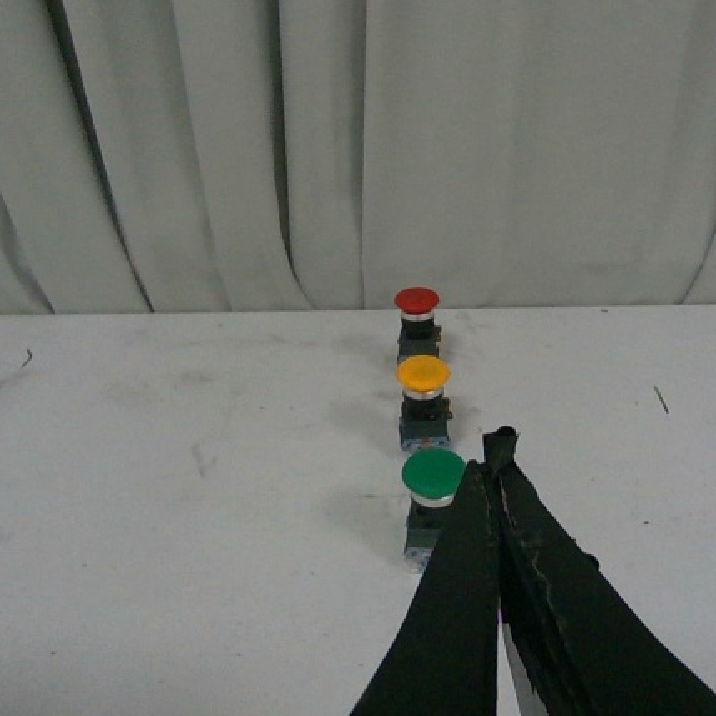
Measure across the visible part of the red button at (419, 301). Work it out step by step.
Real size ≈ 3.7 cm
Edge pixels: (394, 301), (438, 301)
Apparent size = 438 - 394 = 44 px
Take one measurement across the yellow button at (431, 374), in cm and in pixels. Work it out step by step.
Real size ≈ 3.7 cm
Edge pixels: (398, 374), (449, 374)
Apparent size = 449 - 398 = 51 px
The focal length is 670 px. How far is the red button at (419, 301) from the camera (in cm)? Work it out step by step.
Depth = focal length · real size / apparent size = 670 · 3.7 / 44 = 56.3 cm
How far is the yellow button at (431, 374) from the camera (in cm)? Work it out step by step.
Depth = focal length · real size / apparent size = 670 · 3.7 / 51 = 48.6 cm
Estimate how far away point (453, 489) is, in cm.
37.0
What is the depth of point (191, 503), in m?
0.469
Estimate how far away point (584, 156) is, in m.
0.592
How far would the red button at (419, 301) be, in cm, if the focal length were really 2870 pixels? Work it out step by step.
Depth = focal length · real size / apparent size = 2870 · 3.7 / 44 = 241.3 cm
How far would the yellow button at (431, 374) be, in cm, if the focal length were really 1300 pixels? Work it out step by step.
Depth = focal length · real size / apparent size = 1300 · 3.7 / 51 = 94.3 cm
